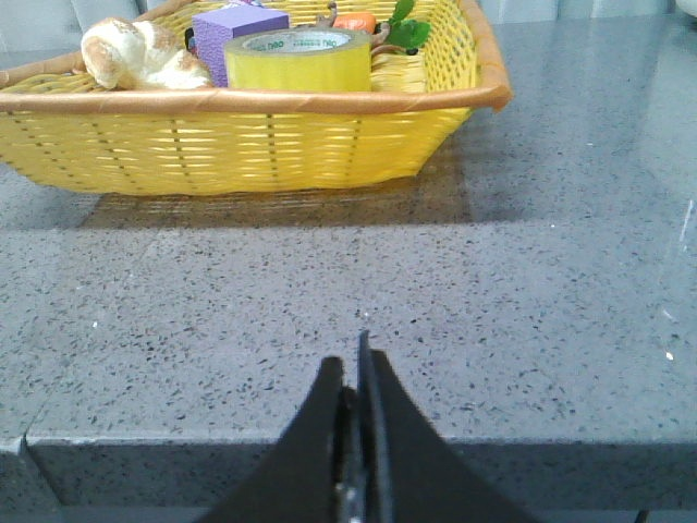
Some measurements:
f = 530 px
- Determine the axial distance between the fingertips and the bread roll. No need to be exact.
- 0.32 metres.
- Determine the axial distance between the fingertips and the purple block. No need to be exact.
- 0.36 metres.
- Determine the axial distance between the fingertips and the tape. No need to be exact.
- 0.28 metres.
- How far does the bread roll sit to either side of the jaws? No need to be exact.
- Left 0.16 metres.
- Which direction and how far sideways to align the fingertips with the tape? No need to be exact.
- Left 0.03 metres.
